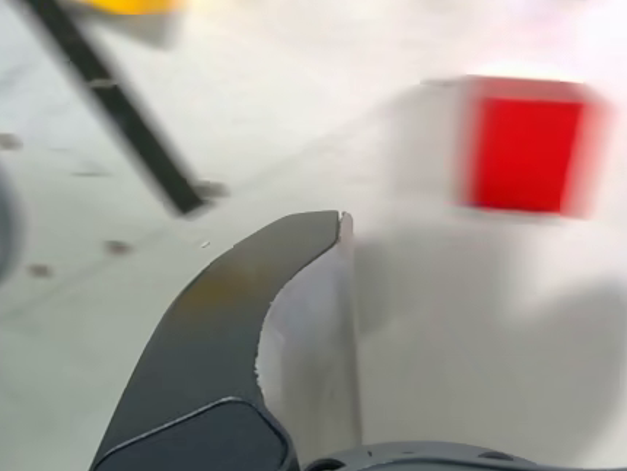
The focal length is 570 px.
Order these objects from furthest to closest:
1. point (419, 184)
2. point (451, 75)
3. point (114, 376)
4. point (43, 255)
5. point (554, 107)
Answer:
point (114, 376), point (43, 255), point (419, 184), point (451, 75), point (554, 107)

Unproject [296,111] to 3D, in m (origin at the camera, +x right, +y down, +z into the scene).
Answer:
(-0.007, -0.052, 0.247)

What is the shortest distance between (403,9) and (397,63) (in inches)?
0.78

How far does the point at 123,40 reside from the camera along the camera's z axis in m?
0.25

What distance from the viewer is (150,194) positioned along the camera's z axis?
279 mm

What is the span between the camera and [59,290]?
12.45 inches

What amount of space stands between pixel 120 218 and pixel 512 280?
19.3 centimetres

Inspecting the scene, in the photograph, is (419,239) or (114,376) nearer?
(419,239)

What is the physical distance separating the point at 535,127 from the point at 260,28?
11.6cm

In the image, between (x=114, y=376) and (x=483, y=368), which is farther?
(x=114, y=376)

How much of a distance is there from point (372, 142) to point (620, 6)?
105mm

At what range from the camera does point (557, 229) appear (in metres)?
0.25

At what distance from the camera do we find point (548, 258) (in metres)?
0.25

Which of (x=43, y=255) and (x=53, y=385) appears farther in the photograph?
(x=53, y=385)

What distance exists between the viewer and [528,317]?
0.880 feet

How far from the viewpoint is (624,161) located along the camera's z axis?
0.751ft

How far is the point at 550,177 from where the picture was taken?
20.1 cm

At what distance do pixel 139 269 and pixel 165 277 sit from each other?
14 mm

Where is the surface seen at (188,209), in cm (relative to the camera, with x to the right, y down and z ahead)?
(-5.9, -1.2, 27.8)

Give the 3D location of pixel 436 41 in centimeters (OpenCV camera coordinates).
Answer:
(4.8, -7.5, 22.4)

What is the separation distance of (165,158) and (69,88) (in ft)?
0.17

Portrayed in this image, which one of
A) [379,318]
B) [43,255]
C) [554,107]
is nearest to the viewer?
[554,107]

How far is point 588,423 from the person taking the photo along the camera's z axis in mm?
289
